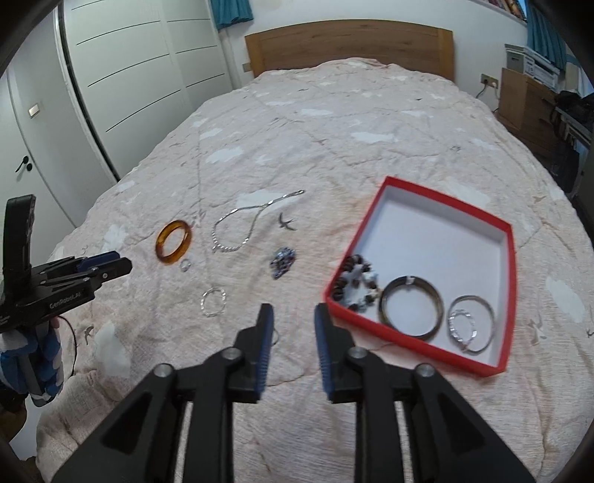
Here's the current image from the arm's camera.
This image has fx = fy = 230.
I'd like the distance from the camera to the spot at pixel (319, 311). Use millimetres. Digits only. 110
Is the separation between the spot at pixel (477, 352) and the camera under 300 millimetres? Yes.
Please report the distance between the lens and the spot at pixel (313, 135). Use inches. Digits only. 20.4
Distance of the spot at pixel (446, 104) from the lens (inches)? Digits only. 25.5
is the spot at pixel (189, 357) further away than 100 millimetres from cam Yes.
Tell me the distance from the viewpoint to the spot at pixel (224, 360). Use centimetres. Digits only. 7.3
